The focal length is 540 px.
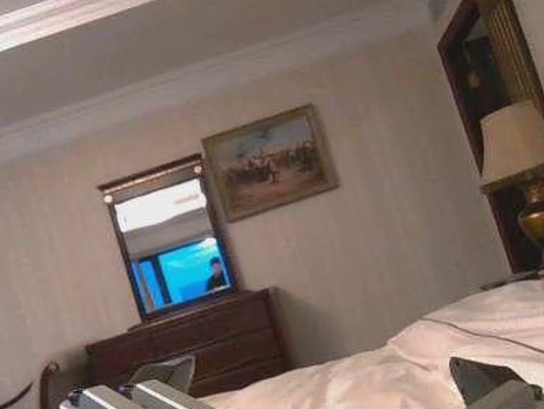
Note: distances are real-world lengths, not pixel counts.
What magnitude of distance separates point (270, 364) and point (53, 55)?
2.157 meters

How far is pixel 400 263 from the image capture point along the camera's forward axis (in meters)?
3.601

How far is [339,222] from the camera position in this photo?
3670 mm

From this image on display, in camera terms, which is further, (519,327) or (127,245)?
(127,245)

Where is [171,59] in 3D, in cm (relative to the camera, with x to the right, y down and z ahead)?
(-65.4, -94.2, 364.4)

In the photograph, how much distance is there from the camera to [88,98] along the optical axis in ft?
12.539

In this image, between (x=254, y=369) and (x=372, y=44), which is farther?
(x=372, y=44)

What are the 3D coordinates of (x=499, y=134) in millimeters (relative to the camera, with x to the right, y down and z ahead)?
(998, -307, 2345)

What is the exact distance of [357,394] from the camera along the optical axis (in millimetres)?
1077

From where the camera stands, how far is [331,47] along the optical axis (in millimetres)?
3834

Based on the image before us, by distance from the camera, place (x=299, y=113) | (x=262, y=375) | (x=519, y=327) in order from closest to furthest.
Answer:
1. (x=519, y=327)
2. (x=262, y=375)
3. (x=299, y=113)

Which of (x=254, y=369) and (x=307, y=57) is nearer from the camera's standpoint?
(x=254, y=369)

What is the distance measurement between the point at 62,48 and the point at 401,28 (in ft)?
7.261

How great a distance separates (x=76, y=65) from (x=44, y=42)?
1.078 feet

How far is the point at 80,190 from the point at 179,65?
3.630 feet

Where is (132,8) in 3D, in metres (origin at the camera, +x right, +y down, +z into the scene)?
(-0.732, -1.031, 2.966)

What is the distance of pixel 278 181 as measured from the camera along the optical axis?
12.252ft

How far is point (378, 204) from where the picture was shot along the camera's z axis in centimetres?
366.7

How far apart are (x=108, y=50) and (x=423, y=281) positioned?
246.0 centimetres

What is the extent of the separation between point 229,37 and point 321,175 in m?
1.083

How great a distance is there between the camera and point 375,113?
12.310ft

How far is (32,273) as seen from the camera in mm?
3785

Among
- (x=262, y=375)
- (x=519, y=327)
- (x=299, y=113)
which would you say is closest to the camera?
(x=519, y=327)
